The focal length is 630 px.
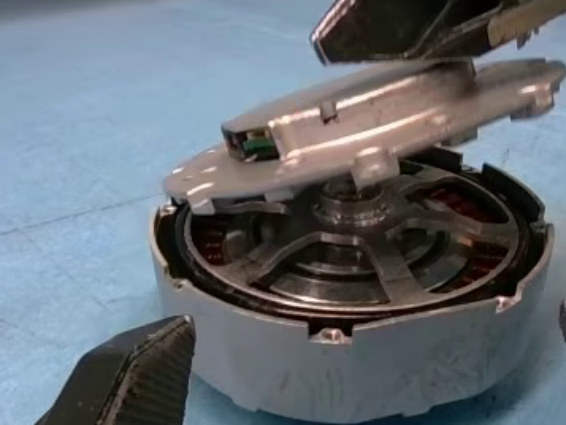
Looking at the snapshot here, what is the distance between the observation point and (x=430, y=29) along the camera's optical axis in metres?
0.113

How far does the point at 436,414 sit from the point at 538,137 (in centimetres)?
16.4

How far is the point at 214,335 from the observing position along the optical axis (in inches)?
4.73

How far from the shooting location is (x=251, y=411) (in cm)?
13.2

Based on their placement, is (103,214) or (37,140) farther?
(37,140)

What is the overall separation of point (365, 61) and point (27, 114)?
21.9cm

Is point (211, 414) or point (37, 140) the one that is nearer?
point (211, 414)

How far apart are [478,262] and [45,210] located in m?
0.145

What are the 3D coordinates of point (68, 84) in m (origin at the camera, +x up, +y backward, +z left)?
(0.064, -0.326, 0.108)

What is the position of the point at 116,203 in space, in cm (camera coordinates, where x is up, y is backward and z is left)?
(0.2, -21.5, 5.6)

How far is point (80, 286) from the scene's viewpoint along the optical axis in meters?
0.174

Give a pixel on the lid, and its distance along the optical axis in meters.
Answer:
[390,119], 0.115 meters

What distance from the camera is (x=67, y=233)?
0.198m

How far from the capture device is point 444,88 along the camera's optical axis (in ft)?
0.375

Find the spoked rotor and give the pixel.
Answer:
[357, 241]

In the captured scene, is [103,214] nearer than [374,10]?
No

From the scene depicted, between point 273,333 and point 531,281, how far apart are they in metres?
0.050

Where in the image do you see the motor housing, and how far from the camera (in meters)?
(351, 322), 0.110 meters

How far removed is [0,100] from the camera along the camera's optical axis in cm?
30.8

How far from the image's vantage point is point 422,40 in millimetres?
113
